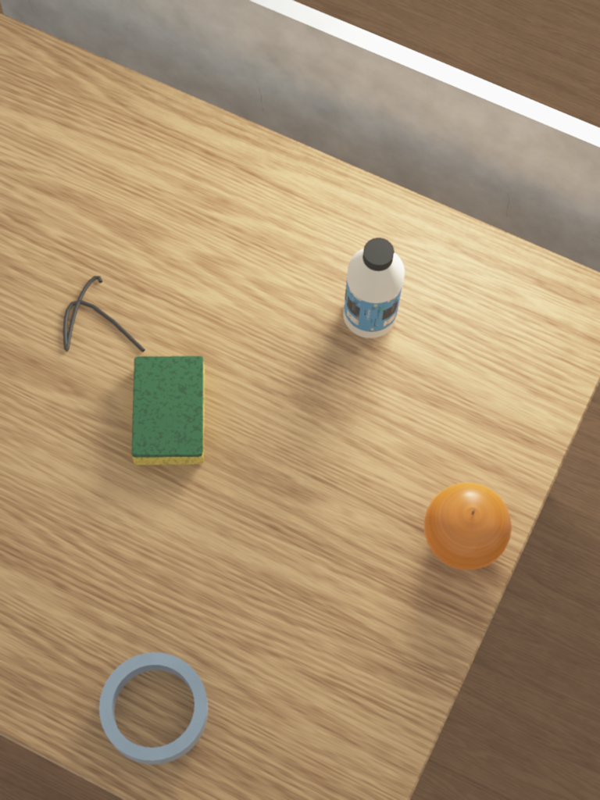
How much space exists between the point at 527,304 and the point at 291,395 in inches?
10.68

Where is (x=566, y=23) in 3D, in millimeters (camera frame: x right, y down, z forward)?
(495, -700, 2663)

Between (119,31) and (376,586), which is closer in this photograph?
(376,586)

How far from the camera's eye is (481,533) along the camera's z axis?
1.34 metres

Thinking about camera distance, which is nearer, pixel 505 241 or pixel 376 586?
pixel 376 586

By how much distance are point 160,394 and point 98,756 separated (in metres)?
0.35

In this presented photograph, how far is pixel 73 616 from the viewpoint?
1375 millimetres

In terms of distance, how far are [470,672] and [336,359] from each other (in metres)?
0.87

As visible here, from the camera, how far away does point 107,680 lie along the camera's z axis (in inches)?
52.28

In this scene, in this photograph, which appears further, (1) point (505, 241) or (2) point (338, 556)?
(1) point (505, 241)

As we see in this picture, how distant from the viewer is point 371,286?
1400mm

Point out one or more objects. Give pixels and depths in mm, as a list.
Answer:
- bottle (373, 289): 1402 mm
- sponge (168, 410): 1429 mm

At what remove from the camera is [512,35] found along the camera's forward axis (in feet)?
8.69

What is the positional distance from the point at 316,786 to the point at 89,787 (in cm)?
88.8

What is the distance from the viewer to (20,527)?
1409 mm

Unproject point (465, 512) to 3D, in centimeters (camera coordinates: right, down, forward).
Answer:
(15.5, 10.6, 134.2)

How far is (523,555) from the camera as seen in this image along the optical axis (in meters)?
2.26

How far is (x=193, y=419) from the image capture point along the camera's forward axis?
1426mm
